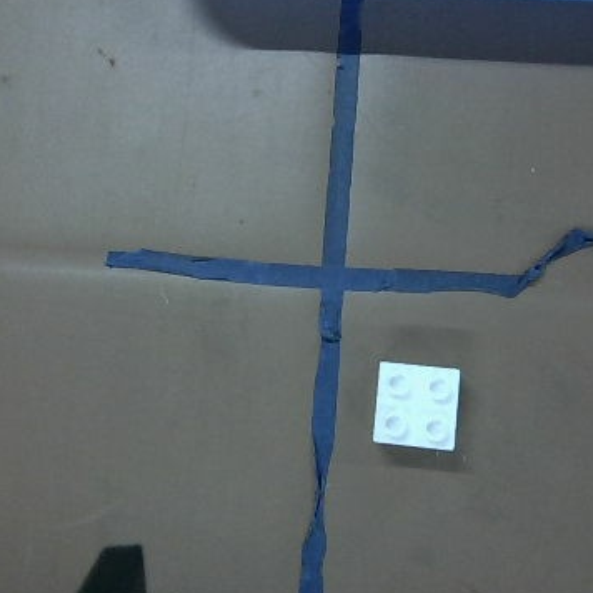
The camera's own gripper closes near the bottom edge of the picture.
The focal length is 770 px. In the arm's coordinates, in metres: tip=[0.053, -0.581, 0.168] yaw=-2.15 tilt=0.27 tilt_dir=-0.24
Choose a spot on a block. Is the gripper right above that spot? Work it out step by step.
Block: at (417, 403)
Spot straight below the gripper: (387, 486)
Error right in the picture ≈ 0.014 m
Error up in the picture ≈ 0.034 m
Picture right, in the arm's axes = (cos(yaw), sin(yaw)) = (cos(-2.15), sin(-2.15)) = (-0.547, -0.837)
Picture up, in the arm's axes = (-sin(yaw), cos(yaw)) = (0.837, -0.547)
Move = error right * picture right + error up * picture up = 0.014 * (-0.547, -0.837) + 0.034 * (0.837, -0.547) = (0.021, -0.030) m
Target = tip + move = (0.053, -0.581) + (0.021, -0.030) = (0.074, -0.611) m
Length of the move = sqrt(0.021^2 + (-0.030)^2) = 0.037 m
Lined up (within 0.02 m)? 0.037 >= 0.02, so no
